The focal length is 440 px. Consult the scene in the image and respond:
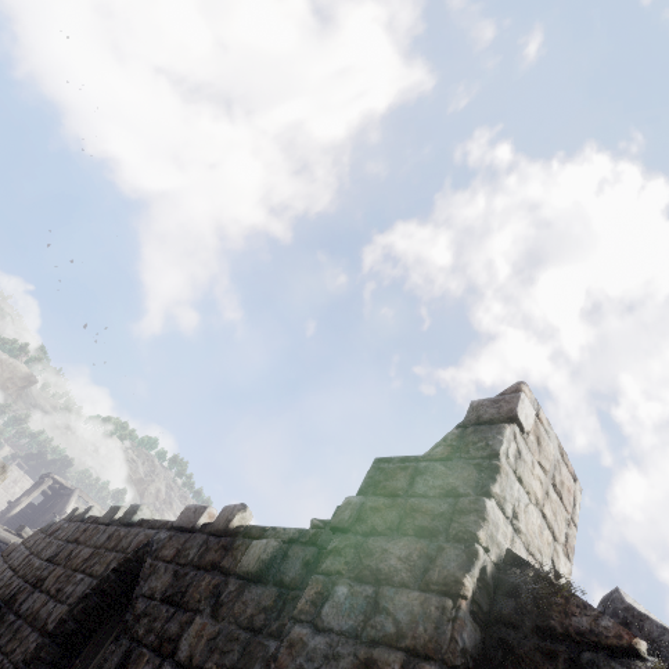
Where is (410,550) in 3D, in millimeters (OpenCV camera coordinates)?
(529, 1517, 3071)

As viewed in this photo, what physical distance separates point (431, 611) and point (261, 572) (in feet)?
7.04

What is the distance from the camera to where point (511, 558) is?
293 cm

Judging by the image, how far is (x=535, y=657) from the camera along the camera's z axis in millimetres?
2388

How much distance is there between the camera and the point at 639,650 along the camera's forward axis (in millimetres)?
2161

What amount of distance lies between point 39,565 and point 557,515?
29.9 feet

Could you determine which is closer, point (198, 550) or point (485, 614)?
point (485, 614)

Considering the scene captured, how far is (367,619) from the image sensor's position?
2.82 meters

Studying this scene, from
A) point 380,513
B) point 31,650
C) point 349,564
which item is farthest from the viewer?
point 31,650

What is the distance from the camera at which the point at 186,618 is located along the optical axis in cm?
444

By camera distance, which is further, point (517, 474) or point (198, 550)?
point (198, 550)

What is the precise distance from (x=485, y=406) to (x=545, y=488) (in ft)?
2.57

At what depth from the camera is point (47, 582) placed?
744 cm

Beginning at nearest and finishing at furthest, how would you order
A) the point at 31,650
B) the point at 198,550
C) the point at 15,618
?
the point at 198,550 → the point at 31,650 → the point at 15,618

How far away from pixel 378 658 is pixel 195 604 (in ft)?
8.98

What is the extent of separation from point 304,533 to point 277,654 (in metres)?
1.40

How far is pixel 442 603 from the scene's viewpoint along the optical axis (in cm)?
262

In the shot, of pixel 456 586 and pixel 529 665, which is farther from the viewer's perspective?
pixel 456 586

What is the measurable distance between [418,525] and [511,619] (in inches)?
31.2

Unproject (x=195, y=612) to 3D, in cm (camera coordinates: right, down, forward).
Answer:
(-139, 282, 442)

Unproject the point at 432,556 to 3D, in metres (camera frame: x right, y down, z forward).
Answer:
(0.65, 1.48, 2.93)

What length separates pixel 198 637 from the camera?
162 inches

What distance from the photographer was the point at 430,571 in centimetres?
285
